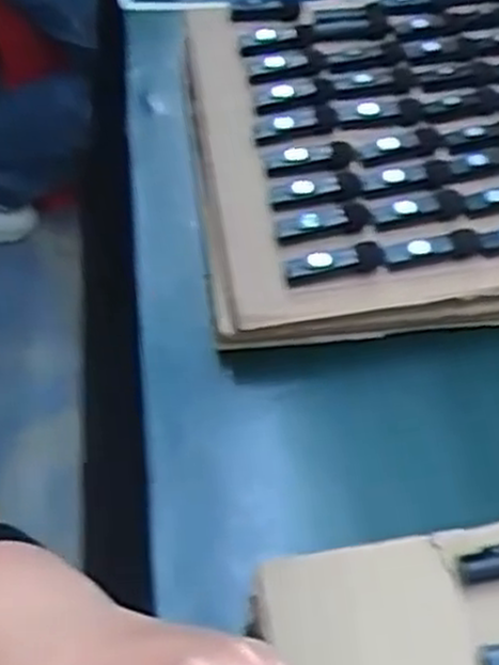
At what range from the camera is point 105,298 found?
1434mm

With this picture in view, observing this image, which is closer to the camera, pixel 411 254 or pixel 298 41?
pixel 411 254

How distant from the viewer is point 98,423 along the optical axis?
1.362 m

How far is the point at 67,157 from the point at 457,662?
1.122m

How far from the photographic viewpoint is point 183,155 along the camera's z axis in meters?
0.665

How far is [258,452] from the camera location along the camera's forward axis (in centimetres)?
58.4

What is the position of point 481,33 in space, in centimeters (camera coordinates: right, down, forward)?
(19.8, -25.6, 70.0)

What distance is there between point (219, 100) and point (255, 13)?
0.361 feet

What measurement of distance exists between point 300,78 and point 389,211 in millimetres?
155

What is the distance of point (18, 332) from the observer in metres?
1.433

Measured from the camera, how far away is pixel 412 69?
0.669 metres

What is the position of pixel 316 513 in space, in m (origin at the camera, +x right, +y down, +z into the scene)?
(0.048, 0.126, 0.609)

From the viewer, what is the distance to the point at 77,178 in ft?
4.631

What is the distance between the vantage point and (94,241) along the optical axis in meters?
1.493

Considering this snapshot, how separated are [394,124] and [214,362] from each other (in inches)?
8.83

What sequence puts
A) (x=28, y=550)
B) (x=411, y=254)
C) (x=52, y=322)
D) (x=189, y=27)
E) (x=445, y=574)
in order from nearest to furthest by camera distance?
1. (x=28, y=550)
2. (x=445, y=574)
3. (x=411, y=254)
4. (x=189, y=27)
5. (x=52, y=322)

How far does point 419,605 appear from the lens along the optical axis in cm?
41.6

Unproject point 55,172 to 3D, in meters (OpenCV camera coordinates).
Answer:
(-0.315, -0.264, 1.416)

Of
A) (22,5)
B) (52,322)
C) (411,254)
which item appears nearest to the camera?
(411,254)

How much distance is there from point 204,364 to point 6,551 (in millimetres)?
251

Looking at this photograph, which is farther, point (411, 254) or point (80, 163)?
point (80, 163)

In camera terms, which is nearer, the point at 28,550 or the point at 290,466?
the point at 28,550

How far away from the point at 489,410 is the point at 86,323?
91.1 centimetres
